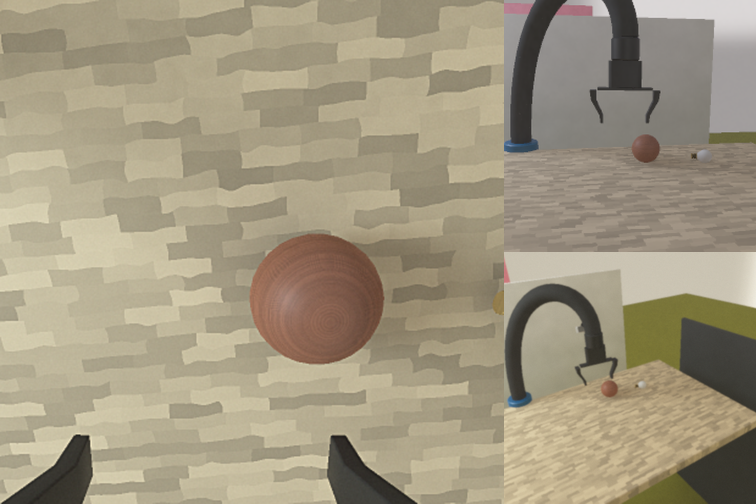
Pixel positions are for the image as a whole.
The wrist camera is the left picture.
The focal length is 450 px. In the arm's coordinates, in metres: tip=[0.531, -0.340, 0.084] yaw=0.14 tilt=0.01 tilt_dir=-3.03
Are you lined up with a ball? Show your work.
Ball: pixel (316, 299)
Where the gripper would land: (212, 346)
Offset right in the picture ~ 0.047 m
Offset up in the picture ~ 0.053 m
Picture right, in the arm's axes = (cos(yaw), sin(yaw)) = (cos(0.14), sin(0.14)) = (0.990, 0.140)
Picture up, in the arm's axes = (-sin(yaw), cos(yaw)) = (-0.140, 0.990)
Move = offset right * picture right + offset up * picture up = 0.047 * (0.990, 0.140) + 0.053 * (-0.140, 0.990) = (0.039, 0.059) m
New position = tip + move = (0.531, -0.340) + (0.039, 0.059) = (0.570, -0.281) m
Distance to move = sqrt(0.039**2 + 0.059**2) = 0.071 m
Lined up (within 0.02 m)? 0.071 >= 0.02, so no
